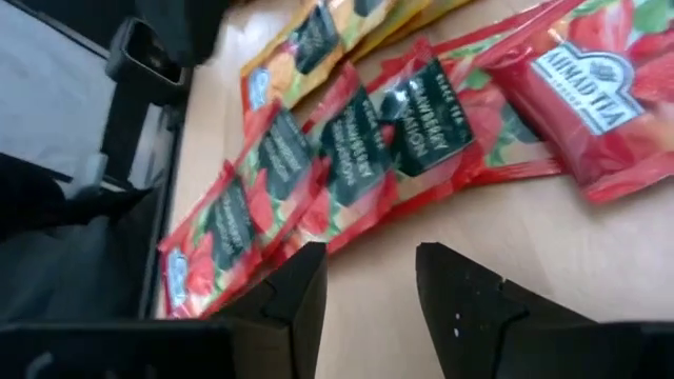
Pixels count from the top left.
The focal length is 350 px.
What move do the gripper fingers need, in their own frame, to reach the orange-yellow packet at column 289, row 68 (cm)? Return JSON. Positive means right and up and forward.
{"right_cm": -4.1, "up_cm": 5.2, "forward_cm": 12.2}
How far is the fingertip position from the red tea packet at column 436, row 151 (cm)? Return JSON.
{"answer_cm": 4.2}
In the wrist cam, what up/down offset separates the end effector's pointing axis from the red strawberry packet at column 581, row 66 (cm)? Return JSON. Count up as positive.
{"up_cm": 5.5}
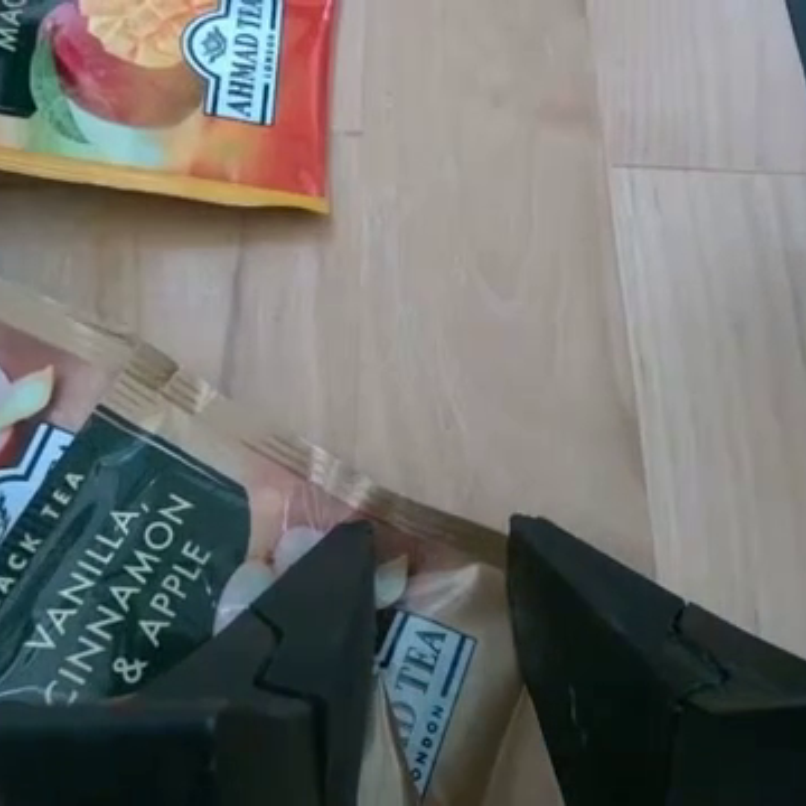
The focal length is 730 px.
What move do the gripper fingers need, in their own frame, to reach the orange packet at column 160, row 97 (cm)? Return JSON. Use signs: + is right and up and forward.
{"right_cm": -4.8, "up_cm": 6.4, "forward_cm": 4.5}
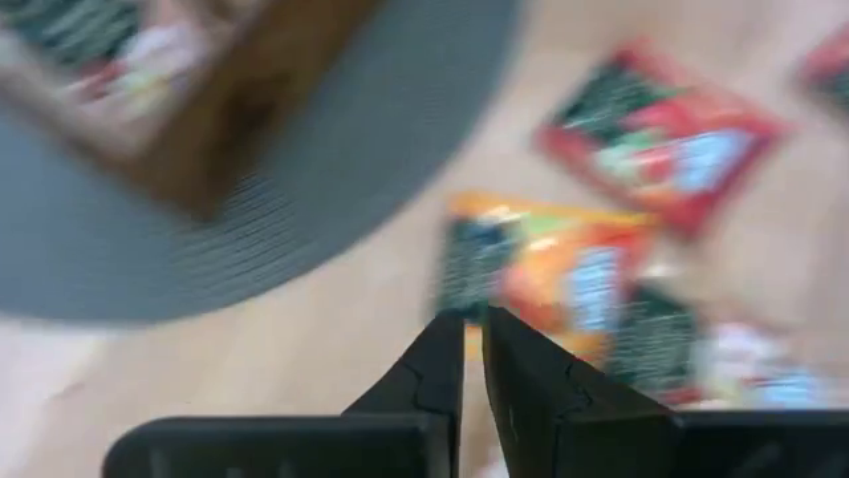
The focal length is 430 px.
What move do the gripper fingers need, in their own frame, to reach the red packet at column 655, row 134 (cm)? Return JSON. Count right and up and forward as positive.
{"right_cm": 8.2, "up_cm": 3.7, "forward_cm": 8.2}
